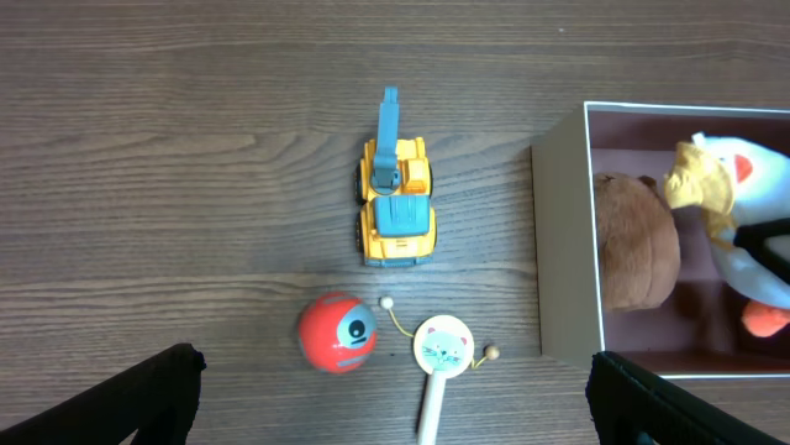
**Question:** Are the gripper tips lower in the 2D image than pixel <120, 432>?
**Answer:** No.

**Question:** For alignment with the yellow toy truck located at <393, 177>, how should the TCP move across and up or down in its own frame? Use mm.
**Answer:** 2 mm to the left, 23 mm down.

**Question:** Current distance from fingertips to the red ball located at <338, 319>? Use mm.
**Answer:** ~192 mm.

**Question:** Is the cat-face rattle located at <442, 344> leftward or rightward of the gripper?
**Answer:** Right.

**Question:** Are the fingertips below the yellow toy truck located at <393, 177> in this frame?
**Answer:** Yes.

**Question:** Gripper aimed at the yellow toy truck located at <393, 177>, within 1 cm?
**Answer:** No.

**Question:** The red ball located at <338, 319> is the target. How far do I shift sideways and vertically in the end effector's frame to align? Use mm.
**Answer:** 40 mm to the left, 111 mm down.

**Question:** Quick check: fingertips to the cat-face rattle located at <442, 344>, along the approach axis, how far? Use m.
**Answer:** ~0.182 m.

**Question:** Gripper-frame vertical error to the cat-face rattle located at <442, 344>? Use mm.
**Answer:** 162 mm down.

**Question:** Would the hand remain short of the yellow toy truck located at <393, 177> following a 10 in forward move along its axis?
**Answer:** No.

